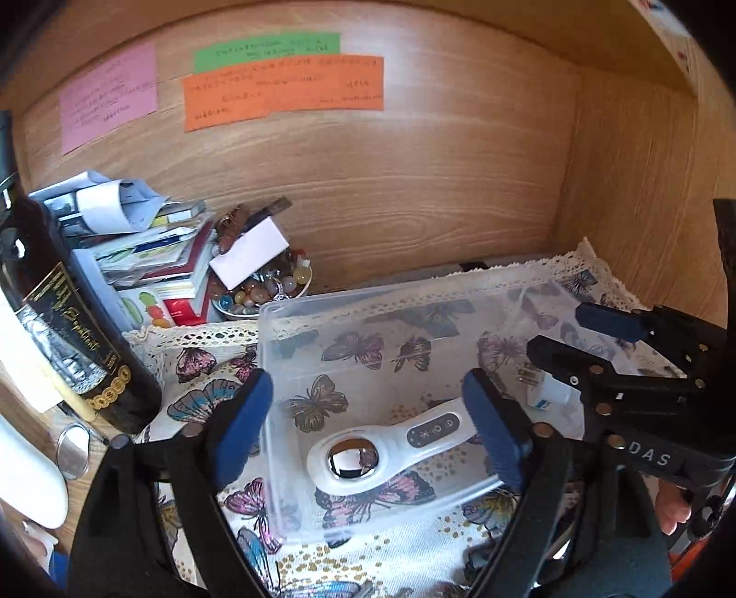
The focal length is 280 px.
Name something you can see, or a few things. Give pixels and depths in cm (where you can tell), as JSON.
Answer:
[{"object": "shiny metal disc", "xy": [368, 453], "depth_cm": 14.7}, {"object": "dark wine bottle", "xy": [60, 318]}, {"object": "clear plastic bin", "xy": [276, 341]}]

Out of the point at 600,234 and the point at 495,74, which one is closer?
the point at 495,74

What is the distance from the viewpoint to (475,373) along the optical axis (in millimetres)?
102

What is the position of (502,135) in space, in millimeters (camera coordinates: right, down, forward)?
(175, -211, 295)

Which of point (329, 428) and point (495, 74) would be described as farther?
point (495, 74)

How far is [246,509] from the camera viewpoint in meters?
0.14

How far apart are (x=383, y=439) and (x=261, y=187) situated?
0.26 m

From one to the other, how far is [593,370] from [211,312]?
290 millimetres

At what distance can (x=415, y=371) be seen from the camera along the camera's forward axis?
0.778 feet

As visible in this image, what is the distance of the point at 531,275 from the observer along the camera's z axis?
13.35 inches

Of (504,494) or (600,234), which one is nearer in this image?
(504,494)

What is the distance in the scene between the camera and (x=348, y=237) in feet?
1.09

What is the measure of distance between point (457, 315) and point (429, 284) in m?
0.05

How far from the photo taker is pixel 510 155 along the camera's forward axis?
0.31 metres

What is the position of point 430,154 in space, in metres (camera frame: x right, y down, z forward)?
(0.072, -0.166, 0.295)

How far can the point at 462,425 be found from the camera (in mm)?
177

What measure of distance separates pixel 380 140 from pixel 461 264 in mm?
193

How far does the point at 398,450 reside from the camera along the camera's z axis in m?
0.16
